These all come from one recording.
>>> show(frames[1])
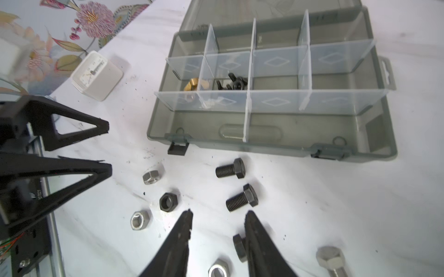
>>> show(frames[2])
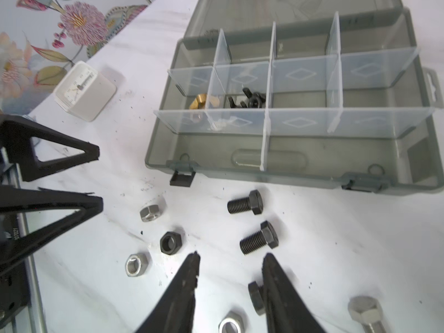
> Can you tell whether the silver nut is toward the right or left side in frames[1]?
left
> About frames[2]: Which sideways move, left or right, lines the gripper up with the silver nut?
left
